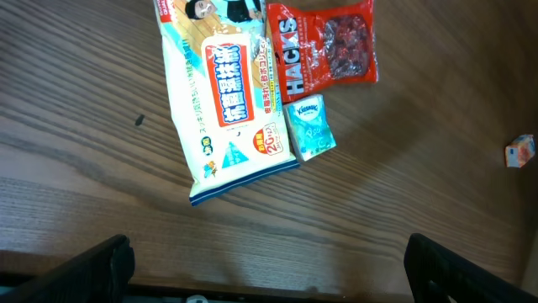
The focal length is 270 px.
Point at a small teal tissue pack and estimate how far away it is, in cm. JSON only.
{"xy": [312, 126], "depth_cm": 33.7}
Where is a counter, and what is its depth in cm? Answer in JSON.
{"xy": [403, 168], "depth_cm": 46.6}
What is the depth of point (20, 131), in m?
0.24
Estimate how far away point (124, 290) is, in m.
0.09
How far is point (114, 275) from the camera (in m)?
0.09
